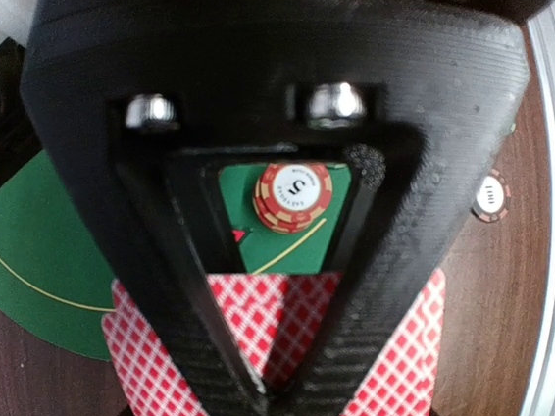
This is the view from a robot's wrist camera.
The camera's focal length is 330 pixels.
the point at 487,339 depth	19.3 centimetres
farther from camera (the point at 227,224 vs the point at 60,375)	The point at 60,375
the point at 509,399 camera distance	18.6 centimetres
line length the point at 10,219 to the point at 211,52	27.1 centimetres
farther target (the point at 211,52, the point at 125,402)	The point at 125,402
